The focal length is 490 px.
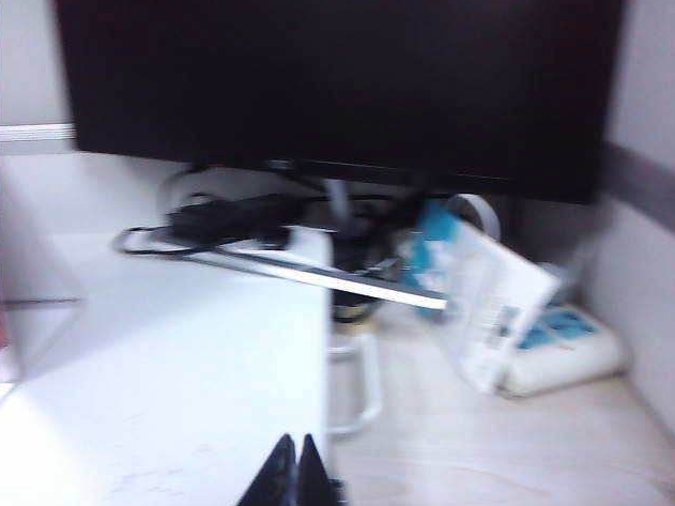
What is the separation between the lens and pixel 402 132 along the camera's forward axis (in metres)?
0.409

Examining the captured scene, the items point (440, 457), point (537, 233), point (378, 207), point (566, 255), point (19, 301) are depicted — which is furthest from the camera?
point (378, 207)

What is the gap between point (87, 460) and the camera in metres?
0.258

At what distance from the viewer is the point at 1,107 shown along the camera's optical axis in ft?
1.978

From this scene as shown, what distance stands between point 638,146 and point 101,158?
22.29 inches

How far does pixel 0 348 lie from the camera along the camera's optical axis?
34.6 centimetres

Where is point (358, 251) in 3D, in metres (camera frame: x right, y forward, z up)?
(0.023, 0.525, 0.001)

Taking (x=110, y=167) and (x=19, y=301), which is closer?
(x=19, y=301)

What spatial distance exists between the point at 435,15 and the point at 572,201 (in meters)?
0.178

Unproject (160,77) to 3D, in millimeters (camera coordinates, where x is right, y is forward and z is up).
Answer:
(-171, 476, 170)

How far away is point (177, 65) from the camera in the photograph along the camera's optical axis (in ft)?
1.524

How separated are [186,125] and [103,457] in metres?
0.328

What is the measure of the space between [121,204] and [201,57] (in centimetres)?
25.5

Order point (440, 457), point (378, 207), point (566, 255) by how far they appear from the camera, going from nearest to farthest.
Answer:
point (440, 457) < point (566, 255) < point (378, 207)

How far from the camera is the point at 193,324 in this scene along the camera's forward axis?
1.230 ft

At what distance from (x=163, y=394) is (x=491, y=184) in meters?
0.289

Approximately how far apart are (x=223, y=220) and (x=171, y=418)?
9.79 inches

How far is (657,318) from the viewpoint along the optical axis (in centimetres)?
34.9

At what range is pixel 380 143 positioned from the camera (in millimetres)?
420

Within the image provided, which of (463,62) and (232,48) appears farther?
(232,48)

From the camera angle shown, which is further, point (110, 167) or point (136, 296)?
point (110, 167)

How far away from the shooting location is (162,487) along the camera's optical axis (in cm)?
24.2

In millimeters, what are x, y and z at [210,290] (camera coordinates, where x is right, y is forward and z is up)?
(-111, 425, -33)
